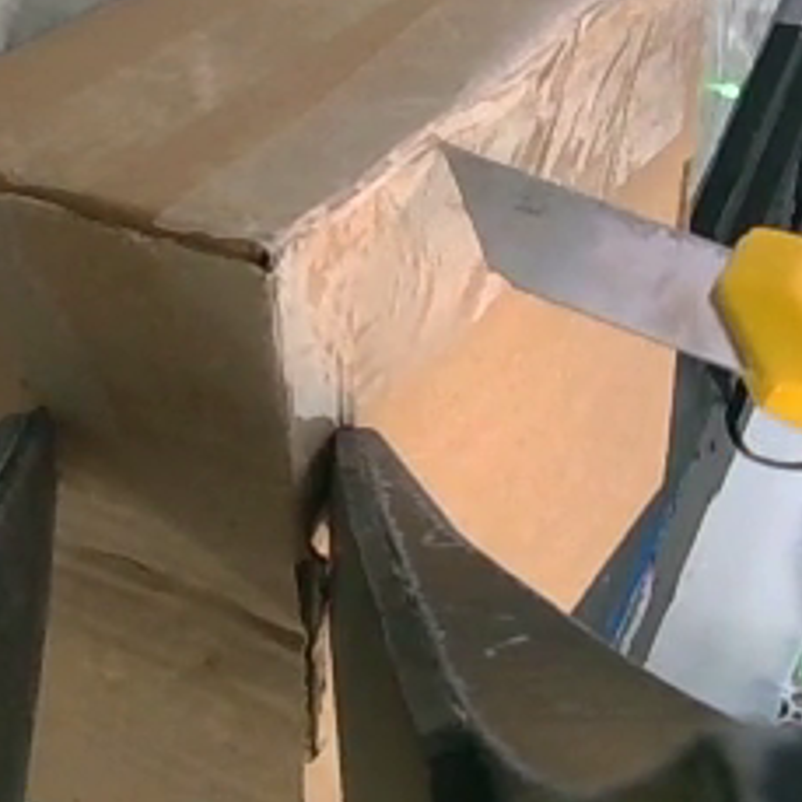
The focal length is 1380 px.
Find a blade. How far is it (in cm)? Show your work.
Location: (593, 260)
Opposite edges: (572, 308), (610, 207)
Span in the image = √((610 - 572)² + (308 - 207)²) = 108 px
Real span ≈ 1.1 cm
Depth = focal length · real span / span in the image = 1380 · 1.1 / 108 = 14.1 cm
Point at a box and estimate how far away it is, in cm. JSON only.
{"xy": [173, 225], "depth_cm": 12.6}
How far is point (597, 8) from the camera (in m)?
0.164
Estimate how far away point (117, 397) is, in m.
0.141
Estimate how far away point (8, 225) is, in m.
0.138
